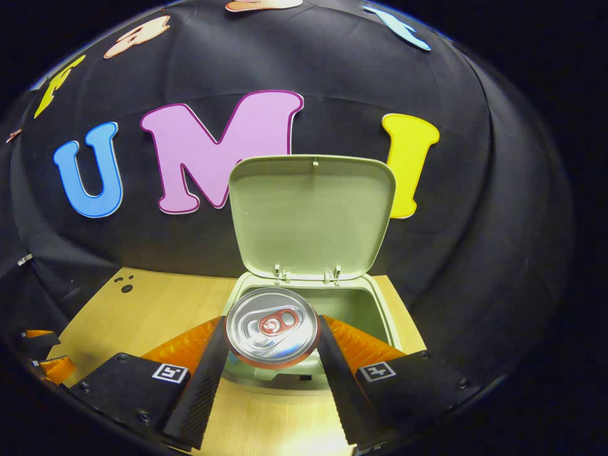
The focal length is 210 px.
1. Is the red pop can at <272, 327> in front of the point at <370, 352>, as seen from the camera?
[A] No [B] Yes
[A] No
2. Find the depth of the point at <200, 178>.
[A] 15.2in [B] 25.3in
[A] 15.2in
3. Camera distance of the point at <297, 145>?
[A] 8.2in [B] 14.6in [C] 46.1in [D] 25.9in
[B] 14.6in
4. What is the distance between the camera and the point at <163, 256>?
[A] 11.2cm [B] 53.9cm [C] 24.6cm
[B] 53.9cm
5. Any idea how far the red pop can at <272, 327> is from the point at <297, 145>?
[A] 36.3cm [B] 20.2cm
[A] 36.3cm
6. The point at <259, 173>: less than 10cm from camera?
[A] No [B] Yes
[A] No
